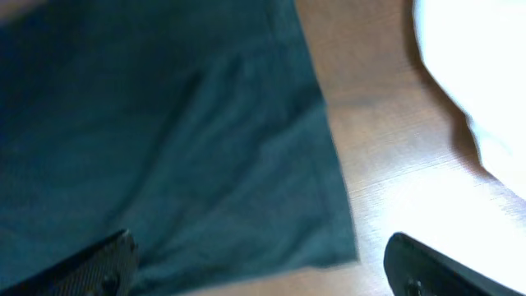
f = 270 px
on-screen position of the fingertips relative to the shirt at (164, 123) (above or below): Below.
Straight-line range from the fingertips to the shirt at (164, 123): 8.0 inches.
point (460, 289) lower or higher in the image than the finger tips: Lower.
